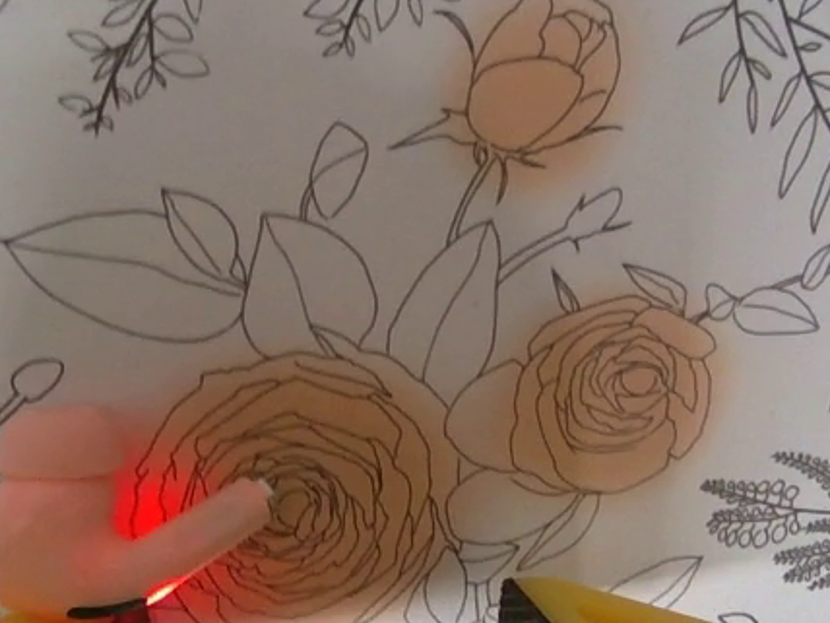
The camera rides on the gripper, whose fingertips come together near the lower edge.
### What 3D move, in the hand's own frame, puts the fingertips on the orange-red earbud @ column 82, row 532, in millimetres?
left: 27 mm; up: 15 mm; back: 3 mm

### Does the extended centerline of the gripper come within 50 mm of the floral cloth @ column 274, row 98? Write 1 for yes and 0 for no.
0

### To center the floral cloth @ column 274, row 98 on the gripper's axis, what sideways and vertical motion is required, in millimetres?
left: 6 mm; up: 60 mm

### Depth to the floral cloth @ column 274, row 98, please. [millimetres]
80 mm

